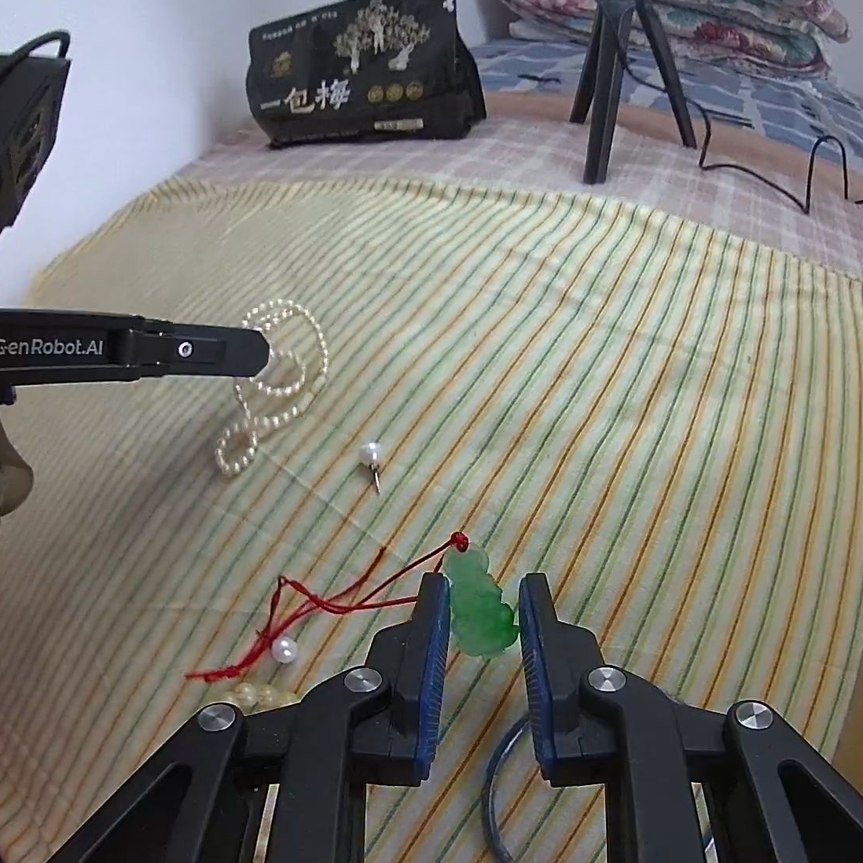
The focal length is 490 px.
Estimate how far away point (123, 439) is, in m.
0.190
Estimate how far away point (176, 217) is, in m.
0.318
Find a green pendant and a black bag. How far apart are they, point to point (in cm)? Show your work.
Green pendant: pixel (482, 622), depth ≈ 11.7 cm
Black bag: pixel (377, 66), depth ≈ 30.3 cm
Difference across the image ≈ 38.9 cm
Depth difference = 30.3 - 11.7 = 18.6 cm
Distance = sqrt(difference across the image^2 + depth difference^2) = sqrt(38.9^2 + 18.6^2) = 43.1 cm
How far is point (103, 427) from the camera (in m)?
0.197
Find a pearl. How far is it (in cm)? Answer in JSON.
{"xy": [281, 648], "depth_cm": 13.1}
